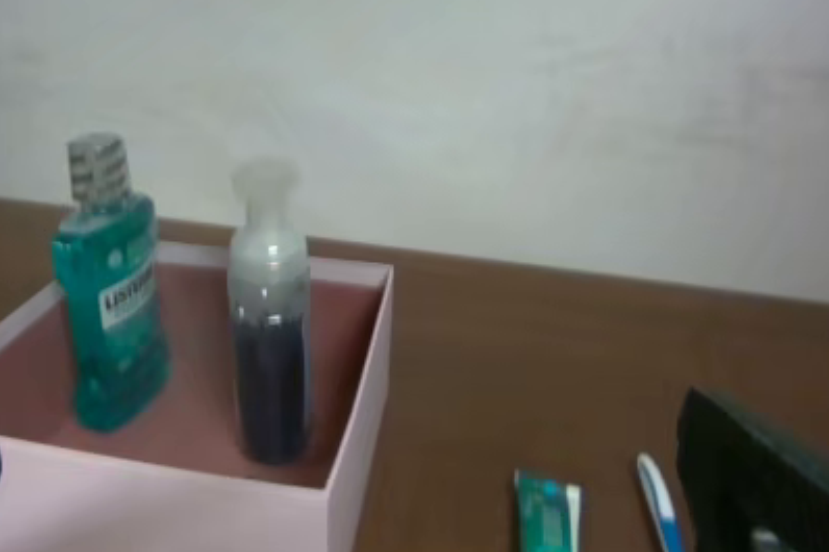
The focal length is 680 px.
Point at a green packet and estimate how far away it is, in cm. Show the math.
Position in the image: (546, 498)
Edges: (519, 516), (578, 516)
Size in pixels = 578 - 519 = 59 px
Physical size ~ 3.0 cm
Distance = focal length * physical size / size in pixels = 680 * 3.0 / 59 = 34.6 cm
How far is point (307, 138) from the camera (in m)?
0.664
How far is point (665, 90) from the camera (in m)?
0.556
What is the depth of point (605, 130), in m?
0.581
